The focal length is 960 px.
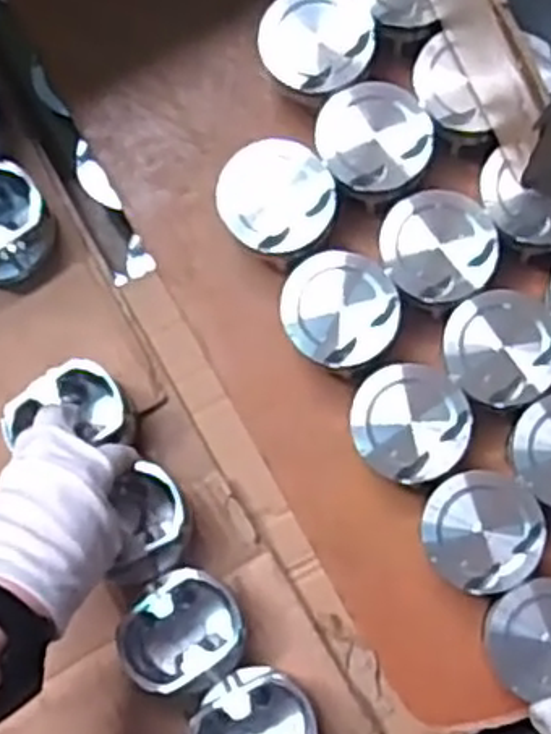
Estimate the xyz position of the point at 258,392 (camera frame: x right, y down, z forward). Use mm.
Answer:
(-11, 19, 664)

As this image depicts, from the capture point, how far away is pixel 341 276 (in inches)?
24.80

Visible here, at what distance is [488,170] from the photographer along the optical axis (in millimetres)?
631

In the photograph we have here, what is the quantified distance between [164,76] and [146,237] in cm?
12.0

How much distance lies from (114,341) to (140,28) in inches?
9.31

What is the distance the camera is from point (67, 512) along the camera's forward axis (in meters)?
0.54

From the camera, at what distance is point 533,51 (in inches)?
22.19

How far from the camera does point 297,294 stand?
627mm

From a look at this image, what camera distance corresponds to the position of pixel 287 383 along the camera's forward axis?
0.66 m

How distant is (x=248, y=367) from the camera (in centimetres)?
66.9

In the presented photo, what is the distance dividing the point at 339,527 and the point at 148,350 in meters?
0.18

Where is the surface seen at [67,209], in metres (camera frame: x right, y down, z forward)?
(-0.146, -0.110, 0.701)

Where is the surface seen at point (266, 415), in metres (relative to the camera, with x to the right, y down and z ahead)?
(-0.006, 0.034, 0.661)

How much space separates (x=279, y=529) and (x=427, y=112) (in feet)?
0.96

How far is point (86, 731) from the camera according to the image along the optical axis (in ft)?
2.01

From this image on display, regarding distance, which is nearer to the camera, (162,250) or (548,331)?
(548,331)

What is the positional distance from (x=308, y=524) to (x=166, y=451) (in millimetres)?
110

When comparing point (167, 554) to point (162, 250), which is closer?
point (167, 554)

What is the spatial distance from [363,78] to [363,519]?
29.3 centimetres

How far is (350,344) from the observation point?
2.021ft

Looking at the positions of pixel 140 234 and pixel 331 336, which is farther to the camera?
pixel 140 234
